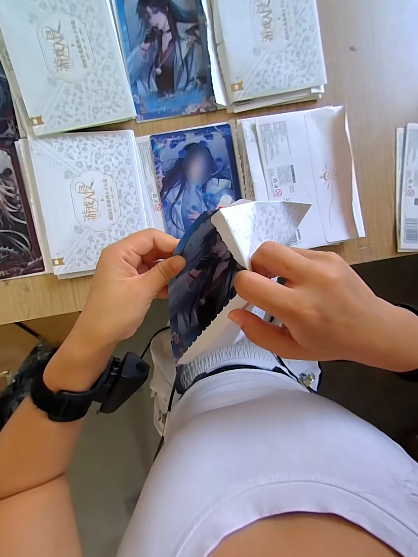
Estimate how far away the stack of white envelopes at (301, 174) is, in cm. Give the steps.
Edge pixels: (288, 112), (309, 248)
True span ≈ 18.8 cm
Span in the image = √((309 − 288)² + (248 − 112)²) = 138 px
Focal length ≈ 230 px
Distance = focal length × true span ÷ span in the image = 230 × 18.8 ÷ 138 = 31.3 cm
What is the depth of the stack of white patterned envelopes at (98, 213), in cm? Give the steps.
Edge pixels: (64, 134), (93, 273)
True span ≈ 18.7 cm
Span in the image = √((93 − 64)² + (273 − 134)²) = 142 px
Distance = focal length × true span ÷ span in the image = 230 × 18.7 ÷ 142 = 30.3 cm
